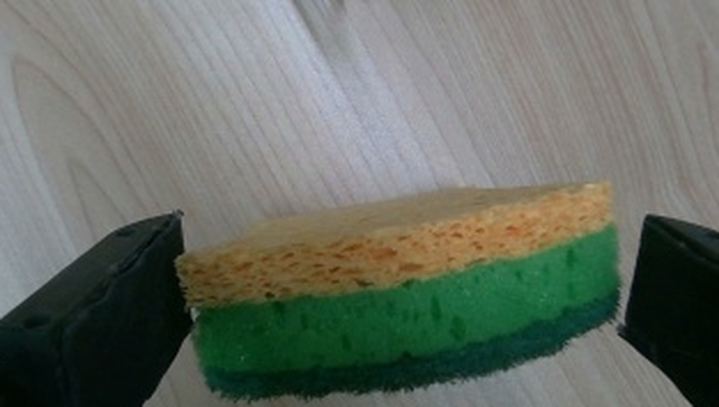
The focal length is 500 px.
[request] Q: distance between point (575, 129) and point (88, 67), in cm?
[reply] 17.4 centimetres or so.
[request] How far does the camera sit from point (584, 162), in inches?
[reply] Estimated at 7.2 inches.
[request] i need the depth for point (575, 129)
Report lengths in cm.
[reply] 18.4 centimetres.
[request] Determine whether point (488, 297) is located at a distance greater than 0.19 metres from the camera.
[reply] no
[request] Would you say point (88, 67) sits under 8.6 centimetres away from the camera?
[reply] no
